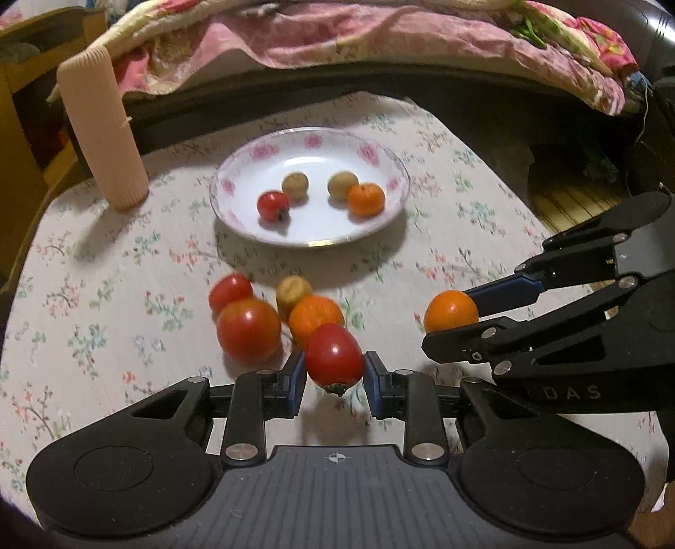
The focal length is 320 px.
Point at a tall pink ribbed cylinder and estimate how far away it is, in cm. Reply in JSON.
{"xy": [95, 136], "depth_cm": 20.8}
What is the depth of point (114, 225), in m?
0.274
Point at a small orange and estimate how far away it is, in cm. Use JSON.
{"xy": [315, 311], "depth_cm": 19.3}
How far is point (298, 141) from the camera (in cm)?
31.8
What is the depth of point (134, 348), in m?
0.198
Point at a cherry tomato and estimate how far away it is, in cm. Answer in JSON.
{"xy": [333, 359], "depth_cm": 13.5}
